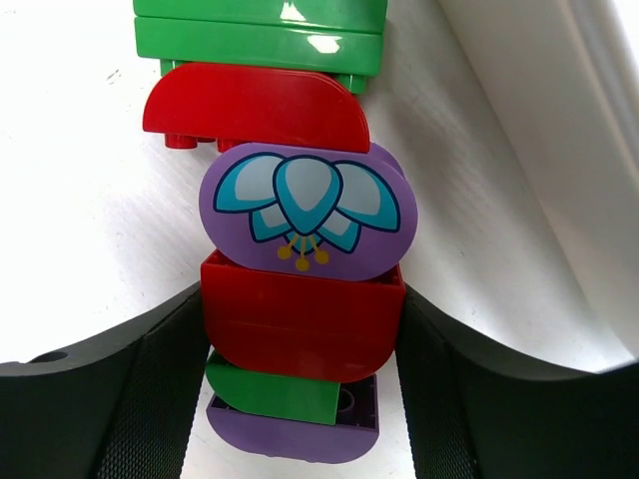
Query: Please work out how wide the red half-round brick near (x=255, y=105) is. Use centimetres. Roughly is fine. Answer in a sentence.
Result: To fit around the red half-round brick near (x=255, y=105), the fingers should spread 2 centimetres.
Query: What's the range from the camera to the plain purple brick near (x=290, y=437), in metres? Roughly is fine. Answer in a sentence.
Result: The range from the camera to the plain purple brick near (x=290, y=437) is 0.14 metres.
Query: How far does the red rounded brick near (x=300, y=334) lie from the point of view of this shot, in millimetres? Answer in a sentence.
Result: The camera sees the red rounded brick near (x=300, y=334) at a depth of 125 millimetres.
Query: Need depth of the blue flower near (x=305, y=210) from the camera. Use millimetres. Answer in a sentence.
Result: The estimated depth of the blue flower near (x=305, y=210) from the camera is 110 millimetres.
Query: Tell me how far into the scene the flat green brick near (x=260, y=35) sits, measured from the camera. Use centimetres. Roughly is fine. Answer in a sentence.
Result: Along the camera's viewing axis, the flat green brick near (x=260, y=35) is 10 centimetres out.
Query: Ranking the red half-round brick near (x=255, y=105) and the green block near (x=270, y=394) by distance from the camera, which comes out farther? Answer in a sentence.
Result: For the red half-round brick near (x=255, y=105) versus the green block near (x=270, y=394), the deeper object is the green block.
